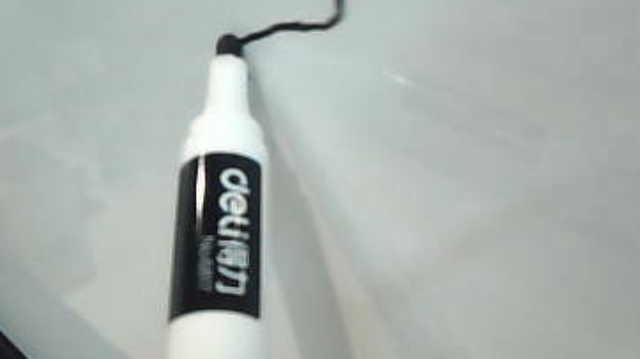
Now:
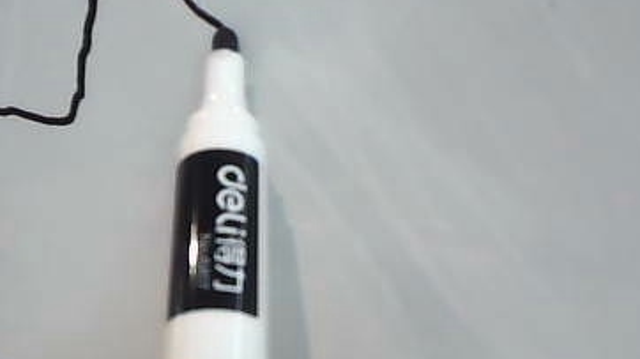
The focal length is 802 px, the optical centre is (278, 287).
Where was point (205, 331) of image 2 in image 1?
moved
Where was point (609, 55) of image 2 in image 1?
out of view
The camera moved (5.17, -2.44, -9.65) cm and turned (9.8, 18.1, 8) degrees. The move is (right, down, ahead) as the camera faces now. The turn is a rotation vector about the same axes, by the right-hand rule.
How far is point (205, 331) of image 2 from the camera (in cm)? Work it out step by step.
In image 1: it moved, so can't triangulate
Estimated depth ≈ 10.5 cm
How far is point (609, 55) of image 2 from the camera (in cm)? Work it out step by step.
In image 1: out of view, so can't triangulate
Estimated depth ≈ 11.5 cm
